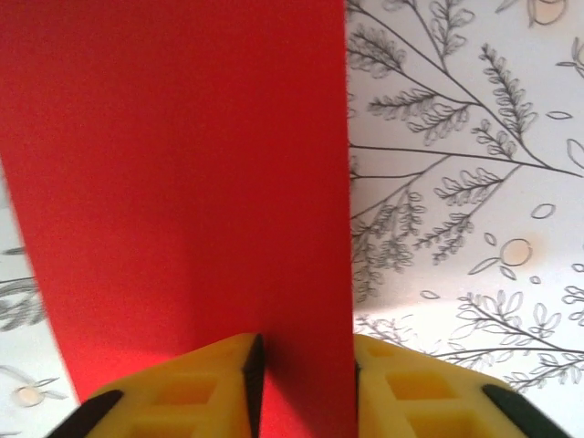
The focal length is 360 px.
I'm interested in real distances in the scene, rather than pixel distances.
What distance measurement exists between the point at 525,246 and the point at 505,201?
0.016m

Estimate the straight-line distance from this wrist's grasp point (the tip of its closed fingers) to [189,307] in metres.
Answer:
0.034

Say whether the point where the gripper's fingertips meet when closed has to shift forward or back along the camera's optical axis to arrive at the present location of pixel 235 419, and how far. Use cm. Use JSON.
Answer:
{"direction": "back", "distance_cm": 3.2}

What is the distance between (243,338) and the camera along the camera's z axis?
8.6 centimetres

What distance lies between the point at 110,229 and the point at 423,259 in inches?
3.52

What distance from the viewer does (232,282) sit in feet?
0.318

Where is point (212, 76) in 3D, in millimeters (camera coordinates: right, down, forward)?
(-20, -35, 86)

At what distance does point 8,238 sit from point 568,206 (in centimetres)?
16.0

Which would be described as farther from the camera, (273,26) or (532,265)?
(532,265)

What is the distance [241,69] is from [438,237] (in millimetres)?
70

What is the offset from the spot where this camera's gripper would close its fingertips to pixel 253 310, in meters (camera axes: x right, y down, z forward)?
(-0.013, -0.009, 0.004)

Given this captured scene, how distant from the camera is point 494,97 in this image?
9.2 centimetres

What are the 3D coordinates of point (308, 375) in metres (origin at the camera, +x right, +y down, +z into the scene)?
(0.004, 0.041, 0.093)

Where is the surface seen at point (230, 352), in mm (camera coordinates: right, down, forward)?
(-14, 30, 79)

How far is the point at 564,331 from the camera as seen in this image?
0.112 metres

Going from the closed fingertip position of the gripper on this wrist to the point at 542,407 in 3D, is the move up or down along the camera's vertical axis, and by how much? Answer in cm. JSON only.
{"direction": "down", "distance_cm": 3.0}

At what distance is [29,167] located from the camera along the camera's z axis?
0.309 ft

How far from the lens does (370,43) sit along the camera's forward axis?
0.287 feet

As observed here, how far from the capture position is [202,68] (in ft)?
0.282

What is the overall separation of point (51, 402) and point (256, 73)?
123 millimetres

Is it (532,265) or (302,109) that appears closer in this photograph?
(302,109)

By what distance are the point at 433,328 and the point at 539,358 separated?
0.038 metres

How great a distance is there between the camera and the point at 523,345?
0.114 metres

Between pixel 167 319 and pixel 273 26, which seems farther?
pixel 167 319

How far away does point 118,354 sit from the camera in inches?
4.25
